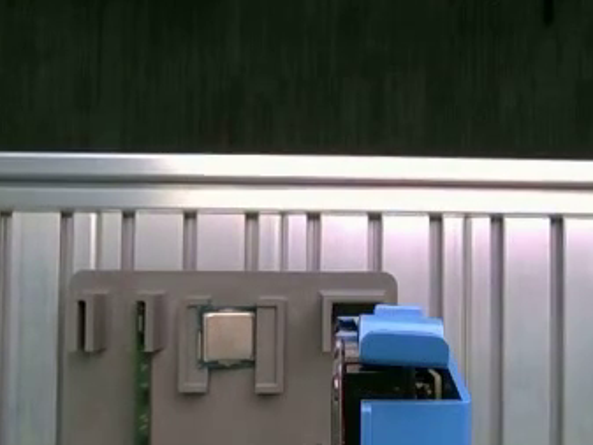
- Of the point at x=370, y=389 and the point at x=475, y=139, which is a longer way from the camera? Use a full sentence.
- Between the point at x=370, y=389 and the point at x=475, y=139, the object deeper in the scene is the point at x=475, y=139.
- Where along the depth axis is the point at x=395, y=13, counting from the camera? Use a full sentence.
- From the lens, the point at x=395, y=13 is about 129.5 cm away.
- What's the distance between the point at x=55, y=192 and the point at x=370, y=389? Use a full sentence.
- The vector from the point at x=55, y=192 to the point at x=370, y=389 has a length of 37.0 cm.
